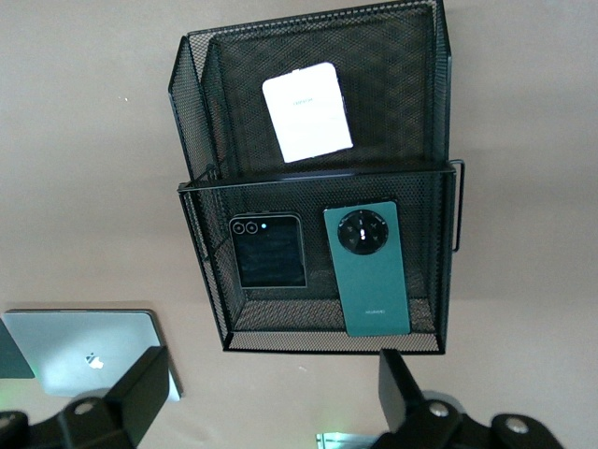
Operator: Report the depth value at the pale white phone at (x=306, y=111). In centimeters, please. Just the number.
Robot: 35.9
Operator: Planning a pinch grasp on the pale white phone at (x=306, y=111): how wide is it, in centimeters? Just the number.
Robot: 7.5
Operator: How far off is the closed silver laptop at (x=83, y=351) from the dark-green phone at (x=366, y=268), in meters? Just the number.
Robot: 0.600
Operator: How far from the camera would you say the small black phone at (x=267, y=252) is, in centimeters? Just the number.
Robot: 36.7
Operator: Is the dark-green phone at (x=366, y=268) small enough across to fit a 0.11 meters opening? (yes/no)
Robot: Yes.
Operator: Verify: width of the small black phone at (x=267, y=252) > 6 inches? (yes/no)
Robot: No.
